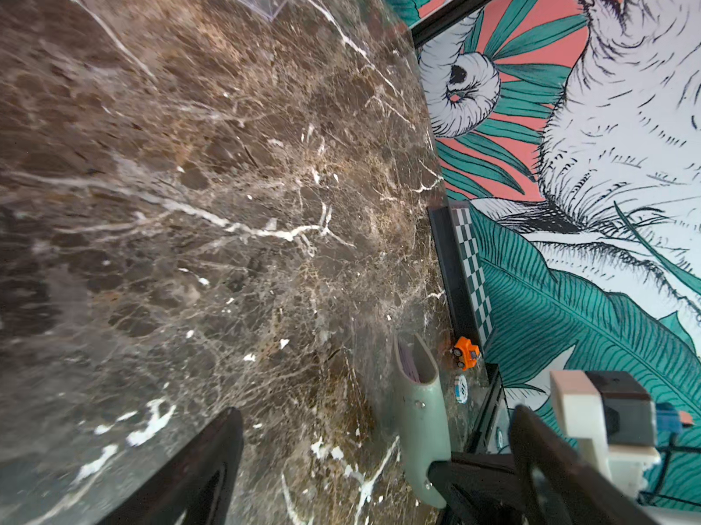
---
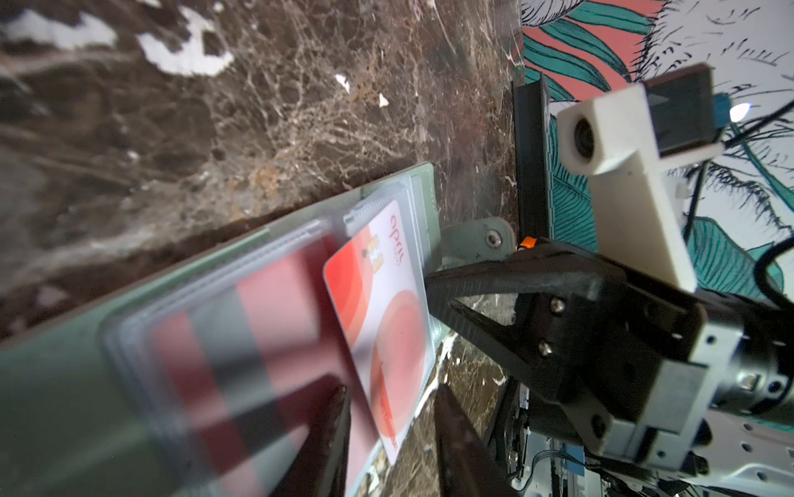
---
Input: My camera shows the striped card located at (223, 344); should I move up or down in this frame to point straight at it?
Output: up
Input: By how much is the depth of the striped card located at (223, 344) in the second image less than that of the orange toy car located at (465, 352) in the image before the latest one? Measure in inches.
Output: 15.8 in
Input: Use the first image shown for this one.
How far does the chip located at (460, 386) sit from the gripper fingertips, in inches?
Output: 16.5 in
